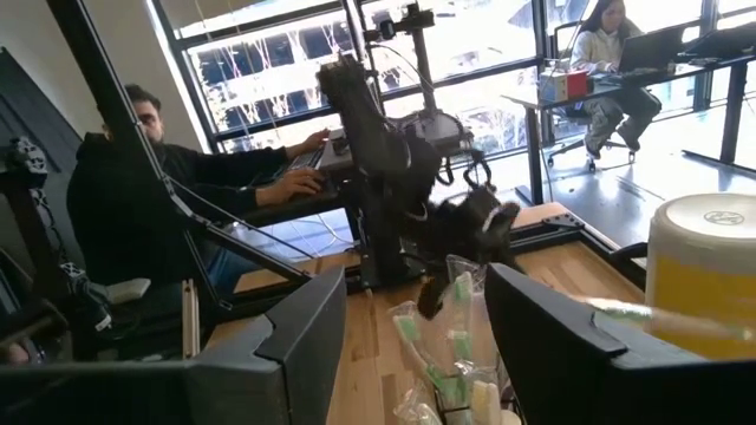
[INFO] the yellow canister fingertip range: 12.8 in
